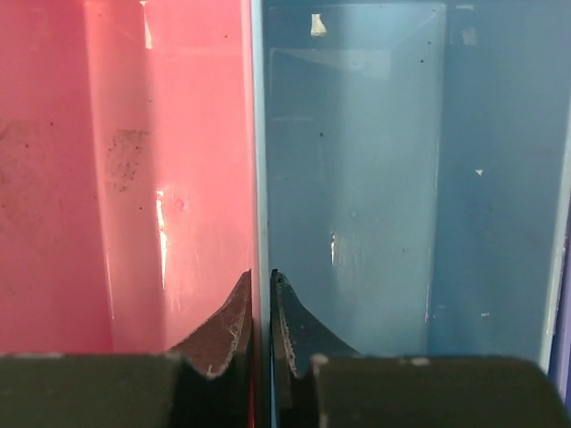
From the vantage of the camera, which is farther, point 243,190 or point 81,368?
point 243,190

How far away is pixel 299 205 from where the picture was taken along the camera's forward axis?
18.1 cm

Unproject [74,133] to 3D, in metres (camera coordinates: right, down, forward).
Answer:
(-0.082, -0.032, 0.151)

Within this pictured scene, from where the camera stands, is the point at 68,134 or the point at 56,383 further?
the point at 68,134

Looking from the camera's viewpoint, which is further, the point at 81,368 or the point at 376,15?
the point at 376,15

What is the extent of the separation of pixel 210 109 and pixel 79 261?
3.16 inches

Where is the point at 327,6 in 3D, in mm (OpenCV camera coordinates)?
(17, -85, 164)

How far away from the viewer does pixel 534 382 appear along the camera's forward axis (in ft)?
0.107

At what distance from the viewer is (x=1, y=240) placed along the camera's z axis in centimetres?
12.2

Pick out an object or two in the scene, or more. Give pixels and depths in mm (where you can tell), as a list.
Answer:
- shared wall (252, 134)
- pink tray (49, 164): 140 mm
- light blue tray (351, 184): 180 mm

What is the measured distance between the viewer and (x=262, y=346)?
10.7cm

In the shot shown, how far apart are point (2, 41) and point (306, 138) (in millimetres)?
116

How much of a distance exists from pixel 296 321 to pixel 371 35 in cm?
12.8

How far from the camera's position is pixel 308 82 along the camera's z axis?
17.1 cm

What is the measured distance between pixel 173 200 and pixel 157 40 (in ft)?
0.213

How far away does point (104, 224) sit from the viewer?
0.165 metres

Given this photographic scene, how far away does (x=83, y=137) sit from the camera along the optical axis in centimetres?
15.5

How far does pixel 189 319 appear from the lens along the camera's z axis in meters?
0.172
